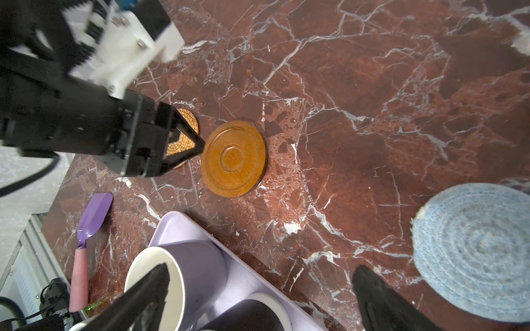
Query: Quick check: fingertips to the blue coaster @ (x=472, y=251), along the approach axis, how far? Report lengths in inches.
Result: 2.1
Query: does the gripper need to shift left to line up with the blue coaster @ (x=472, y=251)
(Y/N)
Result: N
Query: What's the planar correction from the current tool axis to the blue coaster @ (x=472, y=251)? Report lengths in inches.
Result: 7.6 to the right; 2.0 down
